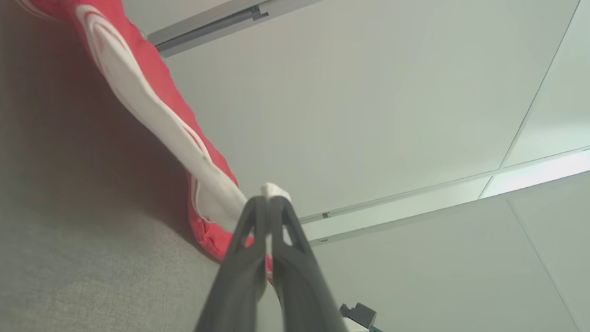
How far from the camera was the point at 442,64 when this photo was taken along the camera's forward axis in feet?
2.81

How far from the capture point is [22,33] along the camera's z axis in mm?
168

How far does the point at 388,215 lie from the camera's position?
1.31 metres

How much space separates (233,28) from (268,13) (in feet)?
0.27

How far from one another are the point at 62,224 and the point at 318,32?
0.69 meters

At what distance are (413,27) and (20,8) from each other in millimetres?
769

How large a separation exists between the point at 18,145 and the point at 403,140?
1091mm

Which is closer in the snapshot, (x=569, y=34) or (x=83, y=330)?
(x=83, y=330)

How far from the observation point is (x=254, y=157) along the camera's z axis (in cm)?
108.4

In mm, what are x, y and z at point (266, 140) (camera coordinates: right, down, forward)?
(-94, -81, 1017)

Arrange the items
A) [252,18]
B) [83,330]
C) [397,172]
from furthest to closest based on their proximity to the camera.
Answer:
[397,172] > [252,18] > [83,330]

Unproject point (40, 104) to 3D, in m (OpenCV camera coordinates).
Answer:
(-0.148, -0.036, 0.170)

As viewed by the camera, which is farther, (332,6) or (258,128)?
(258,128)

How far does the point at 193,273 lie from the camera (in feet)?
1.00

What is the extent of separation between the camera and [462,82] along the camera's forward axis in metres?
0.92

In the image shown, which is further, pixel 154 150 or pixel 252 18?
pixel 252 18

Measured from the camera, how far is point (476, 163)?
1.30 m

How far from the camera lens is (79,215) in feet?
0.59

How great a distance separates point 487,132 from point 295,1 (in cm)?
84.7

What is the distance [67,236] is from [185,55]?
0.65 m

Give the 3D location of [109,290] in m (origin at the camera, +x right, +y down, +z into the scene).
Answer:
(-0.118, 0.079, 0.191)

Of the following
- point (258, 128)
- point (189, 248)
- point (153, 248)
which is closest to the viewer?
point (153, 248)

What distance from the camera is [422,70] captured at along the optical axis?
867 millimetres
